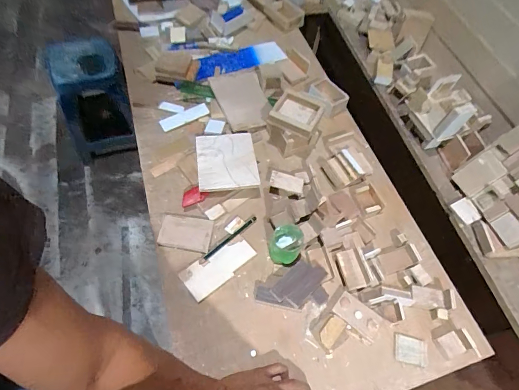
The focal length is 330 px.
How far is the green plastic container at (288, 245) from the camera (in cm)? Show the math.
Edges: (286, 224), (286, 265)
True size ~ 7.7 cm
Size in the image = 265 - 224 = 41 px
Distance from the camera = focal length * true size / size in the image = 330 * 7.7 / 41 = 62.0 cm
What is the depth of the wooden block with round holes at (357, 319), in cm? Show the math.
Edges: (336, 301), (378, 332)
True size ~ 9.2 cm
Size in the image = sqrt((378 - 336)**2 + (332 - 301)**2) = 52 px
Distance from the camera = focal length * true size / size in the image = 330 * 9.2 / 52 = 58.4 cm
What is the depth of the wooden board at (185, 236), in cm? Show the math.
Edges: (160, 228), (211, 237)
True size ~ 10.0 cm
Size in the image = sqrt((211 - 160)**2 + (237 - 228)**2) = 52 px
Distance from the camera = focal length * true size / size in the image = 330 * 10.0 / 52 = 63.5 cm
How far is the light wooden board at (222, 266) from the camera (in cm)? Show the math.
Edges: (187, 290), (248, 243)
True size ~ 14.6 cm
Size in the image = sqrt((248 - 187)**2 + (290 - 243)**2) = 77 px
Distance from the camera = focal length * true size / size in the image = 330 * 14.6 / 77 = 62.6 cm
